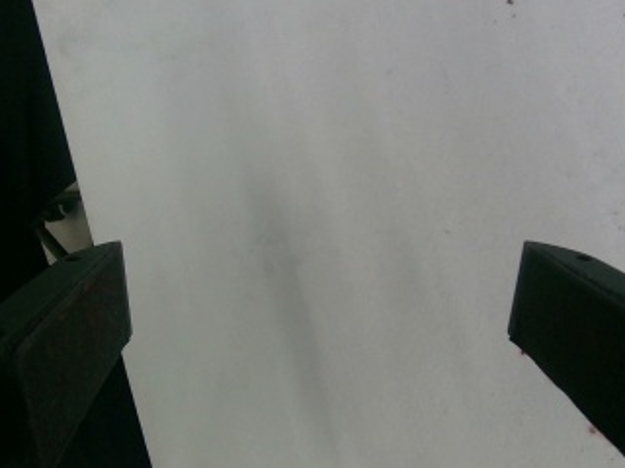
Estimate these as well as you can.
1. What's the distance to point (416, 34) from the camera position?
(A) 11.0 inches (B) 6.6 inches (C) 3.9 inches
B
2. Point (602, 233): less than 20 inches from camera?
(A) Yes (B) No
A
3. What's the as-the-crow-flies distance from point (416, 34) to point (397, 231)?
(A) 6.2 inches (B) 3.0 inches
B
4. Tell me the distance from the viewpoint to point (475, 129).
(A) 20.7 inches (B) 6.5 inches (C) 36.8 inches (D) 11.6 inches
B
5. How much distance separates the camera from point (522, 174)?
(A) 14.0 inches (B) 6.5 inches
B
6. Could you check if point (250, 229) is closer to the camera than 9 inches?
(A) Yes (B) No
A
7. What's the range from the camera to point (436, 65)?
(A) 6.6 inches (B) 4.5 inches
A
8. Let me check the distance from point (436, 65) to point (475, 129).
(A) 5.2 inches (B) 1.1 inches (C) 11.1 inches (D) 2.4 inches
B
